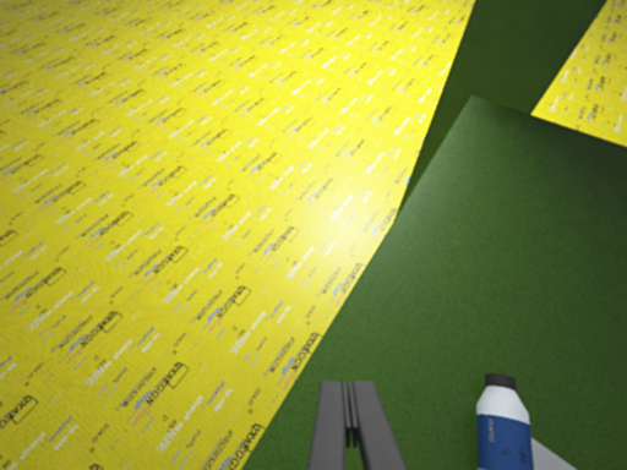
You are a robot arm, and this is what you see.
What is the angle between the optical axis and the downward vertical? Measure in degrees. Roughly 33°
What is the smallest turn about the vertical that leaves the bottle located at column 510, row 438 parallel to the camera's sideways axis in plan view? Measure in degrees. Roughly 76°
